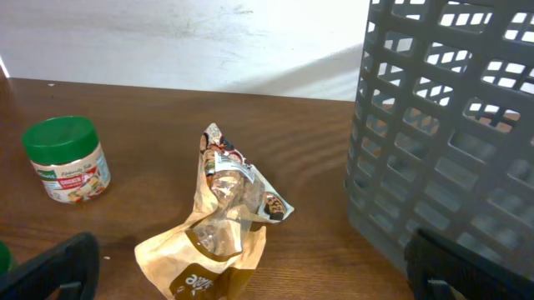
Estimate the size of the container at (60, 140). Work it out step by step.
True size ≈ 9.9 cm
Edges: (53, 118), (82, 201)
Apparent size = √((82 − 53)² + (201 − 118)²) = 88 px
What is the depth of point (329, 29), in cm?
54.3
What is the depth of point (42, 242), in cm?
27.4
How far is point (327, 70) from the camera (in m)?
0.593
